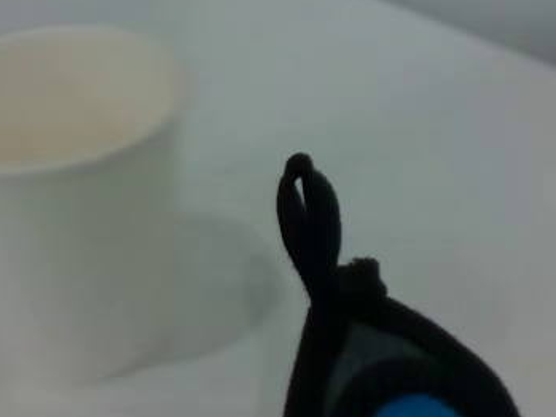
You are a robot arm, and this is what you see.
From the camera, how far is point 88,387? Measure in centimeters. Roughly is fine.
31 cm.
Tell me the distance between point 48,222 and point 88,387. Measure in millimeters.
80 mm.
